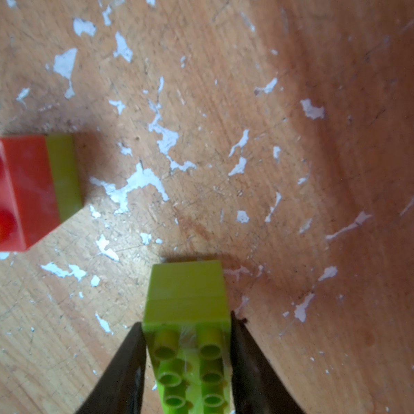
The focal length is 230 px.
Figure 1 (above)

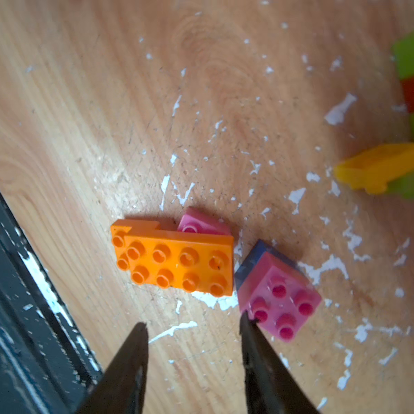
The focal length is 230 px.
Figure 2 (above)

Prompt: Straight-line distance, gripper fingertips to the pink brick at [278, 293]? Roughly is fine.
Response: 2 inches

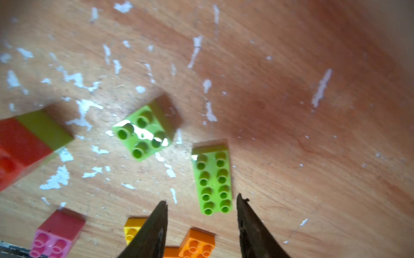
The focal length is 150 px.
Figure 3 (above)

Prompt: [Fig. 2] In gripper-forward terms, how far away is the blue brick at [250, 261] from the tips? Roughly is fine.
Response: 2 inches

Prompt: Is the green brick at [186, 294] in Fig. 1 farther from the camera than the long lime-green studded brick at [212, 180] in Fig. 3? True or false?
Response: false

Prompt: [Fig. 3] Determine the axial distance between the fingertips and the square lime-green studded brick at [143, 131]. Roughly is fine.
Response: 1 inch

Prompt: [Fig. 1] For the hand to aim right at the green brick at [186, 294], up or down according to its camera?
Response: up

